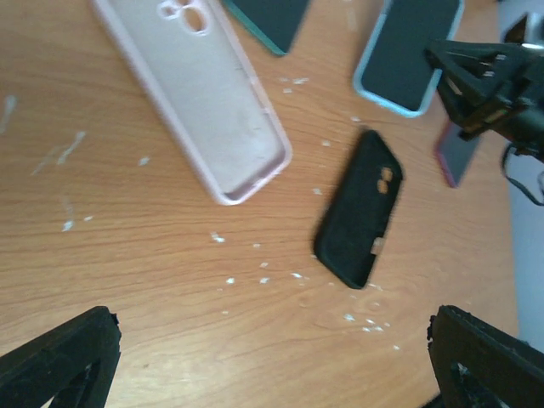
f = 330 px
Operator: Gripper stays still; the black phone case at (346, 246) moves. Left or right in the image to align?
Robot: Left.
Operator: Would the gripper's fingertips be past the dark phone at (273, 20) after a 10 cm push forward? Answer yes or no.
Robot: No.
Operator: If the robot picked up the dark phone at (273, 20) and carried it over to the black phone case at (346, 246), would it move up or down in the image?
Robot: Down.
